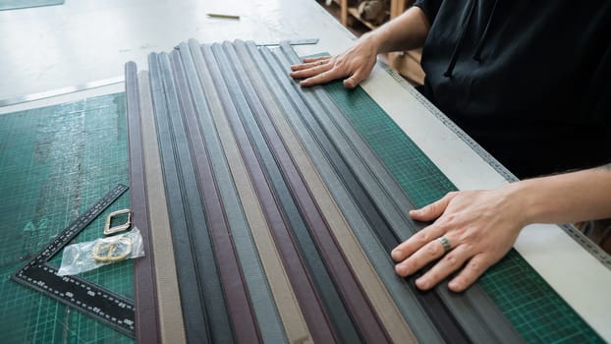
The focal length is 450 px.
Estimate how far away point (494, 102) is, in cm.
70.5
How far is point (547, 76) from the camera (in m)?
0.63
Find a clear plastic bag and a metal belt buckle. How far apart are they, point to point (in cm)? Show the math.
Clear plastic bag: at (101, 253), depth ~ 56.4 cm
Metal belt buckle: at (112, 250), depth ~ 56.3 cm
Gap in the image plane ~ 1.4 cm
Depth gap = 56.4 - 56.3 = 0.1 cm
Total distance = sqrt(gap in the image plane**2 + depth gap**2) = sqrt(1.4**2 + 0.1**2) = 1.4 cm
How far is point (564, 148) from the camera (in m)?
0.68
